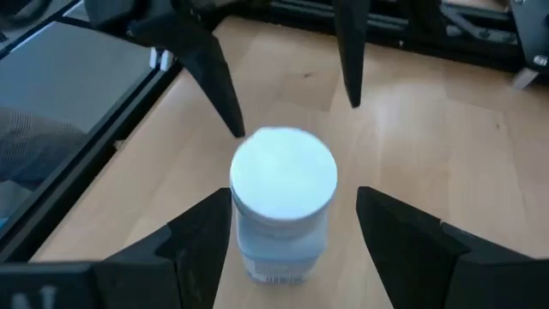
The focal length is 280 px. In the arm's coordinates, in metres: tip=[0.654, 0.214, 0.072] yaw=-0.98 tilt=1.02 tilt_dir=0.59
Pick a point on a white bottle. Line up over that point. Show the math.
White bottle: at (281, 202)
Spot straight below the gripper: (299, 201)
Error right in the image ≈ -0.008 m
Error up in the image ≈ -0.007 m
Image right, in the arm's axes = (cos(yaw), sin(yaw)) = (cos(-0.98), sin(-0.98)) = (0.557, -0.830)
Image up, in the arm's axes = (-sin(yaw), cos(yaw)) = (0.830, 0.557)
Move = error right × image right + error up × image up = -0.008 × (0.557, -0.830) + (-0.007) × (0.830, 0.557) = (-0.010, 0.003) m
New position = tip + move = (0.654, 0.214) + (-0.010, 0.003) = (0.644, 0.217) m
Distance to move = √((-0.010)² + 0.003²) = 0.010 m
Lined up already (within 0.02 m)? 0.010 < 0.02, so yes
